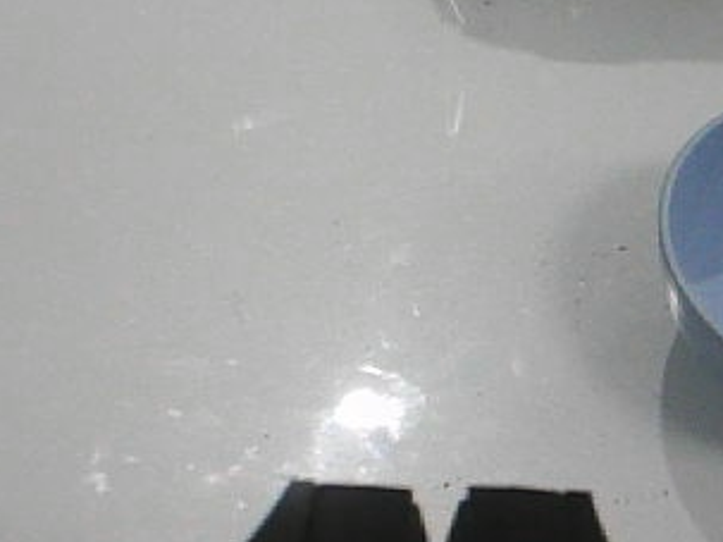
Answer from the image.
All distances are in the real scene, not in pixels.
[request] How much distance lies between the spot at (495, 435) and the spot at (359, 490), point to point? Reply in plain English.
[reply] The Euclidean distance from the spot at (495, 435) to the spot at (359, 490) measures 0.285 m.
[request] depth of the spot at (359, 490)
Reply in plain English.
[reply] The spot at (359, 490) appears at a camera distance of 0.113 m.
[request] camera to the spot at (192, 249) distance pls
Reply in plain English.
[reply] In this image, the depth of the spot at (192, 249) is roughly 0.449 m.
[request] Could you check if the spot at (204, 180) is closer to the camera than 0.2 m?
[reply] No.
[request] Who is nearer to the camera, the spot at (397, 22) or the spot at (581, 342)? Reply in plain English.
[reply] Of the spot at (397, 22) and the spot at (581, 342), the lower depth value goes to the spot at (581, 342).
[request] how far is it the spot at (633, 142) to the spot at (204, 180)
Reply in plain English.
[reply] The direct distance between the spot at (633, 142) and the spot at (204, 180) works out to 0.175 m.
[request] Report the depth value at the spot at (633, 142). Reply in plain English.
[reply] The range from the camera to the spot at (633, 142) is 0.475 m.
